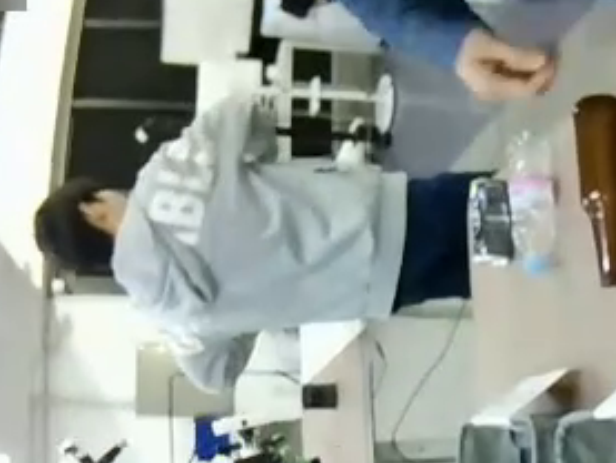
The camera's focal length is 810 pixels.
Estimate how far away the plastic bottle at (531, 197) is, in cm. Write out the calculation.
Real size: about 16.5 cm
Edge pixels: (531, 132), (531, 272)
Size in the image = 272 - 132 = 140 px
Distance = focal length * real size / size in the image = 810 * 16.5 / 140 = 95.5 cm
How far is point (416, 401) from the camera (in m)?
2.067
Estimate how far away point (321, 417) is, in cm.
213.7
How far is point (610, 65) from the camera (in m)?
0.827
